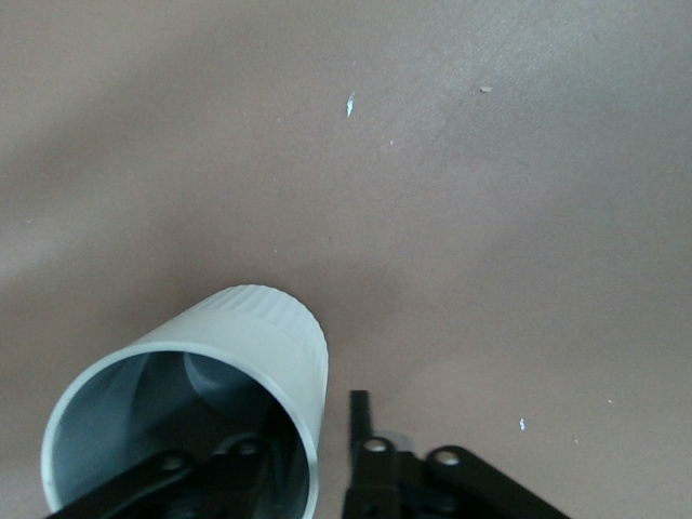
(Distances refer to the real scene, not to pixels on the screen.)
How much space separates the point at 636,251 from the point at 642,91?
2.90 inches

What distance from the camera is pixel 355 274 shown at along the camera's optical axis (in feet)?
0.676

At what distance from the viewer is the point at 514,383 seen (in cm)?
21.2

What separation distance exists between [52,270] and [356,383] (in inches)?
6.48

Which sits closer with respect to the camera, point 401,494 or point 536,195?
point 401,494

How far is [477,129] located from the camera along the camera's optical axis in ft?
0.636

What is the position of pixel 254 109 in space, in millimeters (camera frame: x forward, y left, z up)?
(196, 44, 71)

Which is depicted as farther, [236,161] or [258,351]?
[236,161]

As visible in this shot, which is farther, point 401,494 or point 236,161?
point 236,161

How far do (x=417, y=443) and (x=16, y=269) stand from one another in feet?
0.737

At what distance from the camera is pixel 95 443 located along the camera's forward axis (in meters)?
0.146

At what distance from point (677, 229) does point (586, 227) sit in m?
0.043

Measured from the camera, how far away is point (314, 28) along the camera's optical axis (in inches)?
7.47

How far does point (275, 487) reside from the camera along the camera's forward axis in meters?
0.122

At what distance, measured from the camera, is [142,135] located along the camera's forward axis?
0.654ft

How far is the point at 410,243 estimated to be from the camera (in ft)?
0.666

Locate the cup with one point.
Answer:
[231, 368]

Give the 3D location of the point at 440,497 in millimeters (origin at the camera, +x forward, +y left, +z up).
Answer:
(103, -23, -59)
